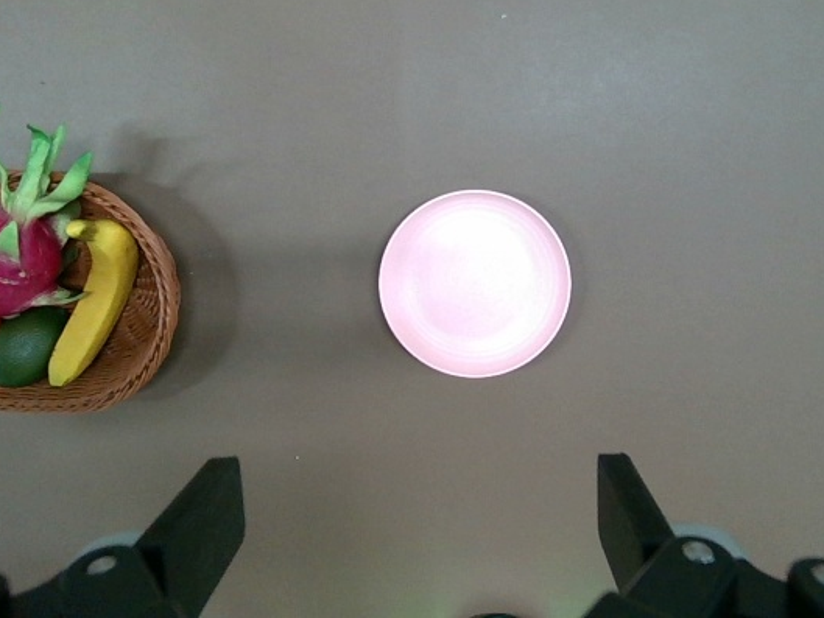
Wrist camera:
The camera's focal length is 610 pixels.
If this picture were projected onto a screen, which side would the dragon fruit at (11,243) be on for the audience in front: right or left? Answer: Left.
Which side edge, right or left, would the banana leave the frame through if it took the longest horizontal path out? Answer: Right.
